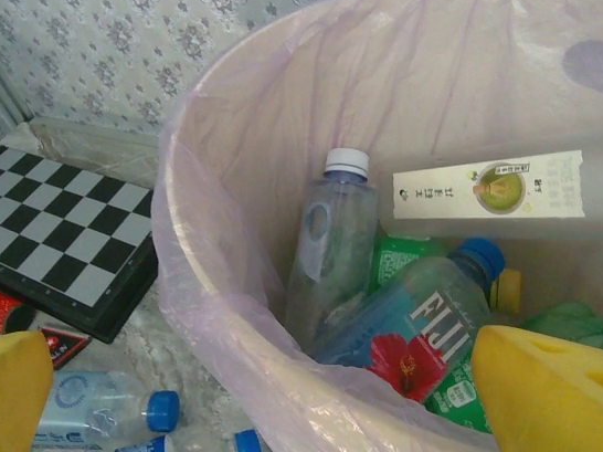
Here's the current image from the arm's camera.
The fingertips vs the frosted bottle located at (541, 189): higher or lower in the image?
Lower
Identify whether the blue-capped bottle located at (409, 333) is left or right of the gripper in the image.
Right
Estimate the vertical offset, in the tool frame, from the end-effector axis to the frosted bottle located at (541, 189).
Down 25mm
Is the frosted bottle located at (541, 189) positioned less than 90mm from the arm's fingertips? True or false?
False
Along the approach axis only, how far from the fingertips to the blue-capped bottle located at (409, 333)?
113mm
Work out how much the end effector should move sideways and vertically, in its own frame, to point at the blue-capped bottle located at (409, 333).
Right 84mm / down 105mm
